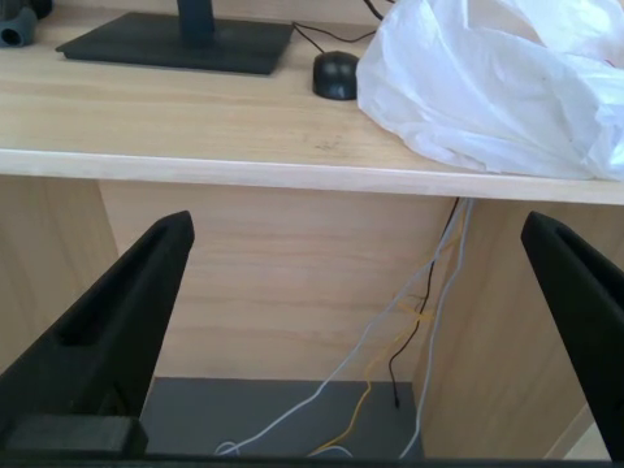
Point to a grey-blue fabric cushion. No grey-blue fabric cushion in this image
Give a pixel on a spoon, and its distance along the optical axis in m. No spoon in view
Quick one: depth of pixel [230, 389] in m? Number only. 1.112
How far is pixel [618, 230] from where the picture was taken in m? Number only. 0.431
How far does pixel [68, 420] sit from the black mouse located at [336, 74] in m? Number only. 0.398
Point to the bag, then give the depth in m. [538, 90], 0.236 metres
